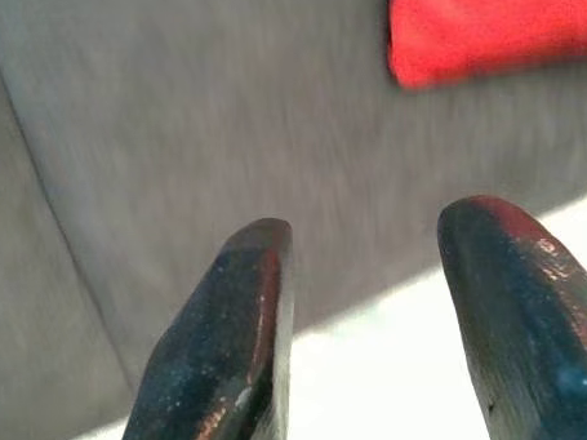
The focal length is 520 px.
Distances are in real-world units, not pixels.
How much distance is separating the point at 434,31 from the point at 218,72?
0.397 ft

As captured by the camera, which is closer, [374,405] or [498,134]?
[498,134]

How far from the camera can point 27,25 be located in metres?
0.258

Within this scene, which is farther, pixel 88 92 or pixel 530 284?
pixel 88 92

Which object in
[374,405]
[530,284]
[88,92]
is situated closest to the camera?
[530,284]

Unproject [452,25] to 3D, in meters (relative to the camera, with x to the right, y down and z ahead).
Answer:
(0.087, -0.107, 0.285)

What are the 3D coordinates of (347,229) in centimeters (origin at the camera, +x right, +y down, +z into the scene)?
(3.4, 0.5, 32.6)

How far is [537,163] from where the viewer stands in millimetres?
394

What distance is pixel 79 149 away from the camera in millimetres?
258

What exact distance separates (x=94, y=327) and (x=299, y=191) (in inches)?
5.34

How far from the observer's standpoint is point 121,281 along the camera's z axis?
0.889 feet

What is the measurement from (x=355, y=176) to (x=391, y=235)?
5.8 cm

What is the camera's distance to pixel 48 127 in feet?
0.839

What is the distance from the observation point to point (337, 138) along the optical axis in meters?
0.303

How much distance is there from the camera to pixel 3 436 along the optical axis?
0.290 meters

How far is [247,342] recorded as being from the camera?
6.1cm

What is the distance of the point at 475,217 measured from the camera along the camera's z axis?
84 mm

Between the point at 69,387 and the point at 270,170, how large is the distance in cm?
16.9

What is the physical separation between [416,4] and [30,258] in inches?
9.53

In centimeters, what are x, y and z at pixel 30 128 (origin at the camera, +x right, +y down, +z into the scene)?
(-13.0, -4.5, 25.4)

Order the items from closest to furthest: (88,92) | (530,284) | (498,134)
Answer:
(530,284), (88,92), (498,134)

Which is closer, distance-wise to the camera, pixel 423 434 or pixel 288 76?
pixel 288 76

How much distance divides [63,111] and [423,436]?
0.652 metres
